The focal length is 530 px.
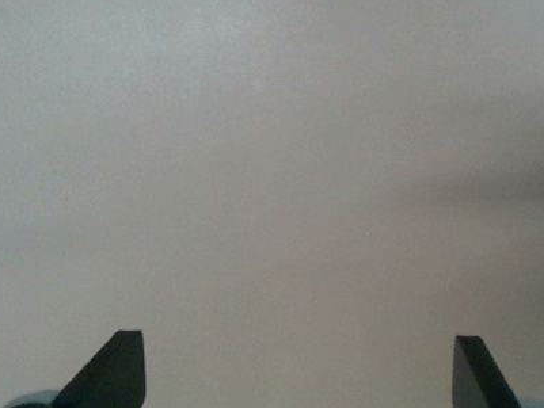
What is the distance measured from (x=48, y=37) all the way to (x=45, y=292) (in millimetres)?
300

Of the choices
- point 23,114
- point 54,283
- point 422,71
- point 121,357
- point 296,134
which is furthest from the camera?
point 54,283

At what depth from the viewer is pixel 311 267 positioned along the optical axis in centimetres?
61.3

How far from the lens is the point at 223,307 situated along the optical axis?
643 millimetres

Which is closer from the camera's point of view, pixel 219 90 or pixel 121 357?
pixel 121 357

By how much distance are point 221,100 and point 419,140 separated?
0.724 ft

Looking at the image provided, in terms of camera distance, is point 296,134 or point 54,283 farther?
point 54,283

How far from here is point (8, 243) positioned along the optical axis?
66.2 centimetres

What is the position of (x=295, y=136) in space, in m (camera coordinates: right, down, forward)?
(0.026, -0.075, 0.577)

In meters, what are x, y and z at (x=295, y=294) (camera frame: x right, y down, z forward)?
(0.028, 0.105, 0.625)

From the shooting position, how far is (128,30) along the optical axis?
575mm

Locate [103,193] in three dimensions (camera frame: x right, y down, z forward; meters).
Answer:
(-0.191, -0.014, 0.628)

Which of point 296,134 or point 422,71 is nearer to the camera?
point 422,71

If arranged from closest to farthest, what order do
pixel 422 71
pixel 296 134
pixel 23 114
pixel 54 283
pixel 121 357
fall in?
pixel 121 357, pixel 422 71, pixel 296 134, pixel 23 114, pixel 54 283

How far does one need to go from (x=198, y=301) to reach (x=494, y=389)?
1.803 ft

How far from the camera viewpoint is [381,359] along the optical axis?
2.068ft

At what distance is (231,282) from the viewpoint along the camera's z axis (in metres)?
0.633

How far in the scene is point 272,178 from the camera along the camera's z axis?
59.3 centimetres

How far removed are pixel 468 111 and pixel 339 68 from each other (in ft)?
0.480

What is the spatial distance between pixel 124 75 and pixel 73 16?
0.081 meters

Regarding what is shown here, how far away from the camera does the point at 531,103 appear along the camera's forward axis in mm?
527

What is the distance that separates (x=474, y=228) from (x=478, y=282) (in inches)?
2.58

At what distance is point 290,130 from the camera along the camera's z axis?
0.576 meters
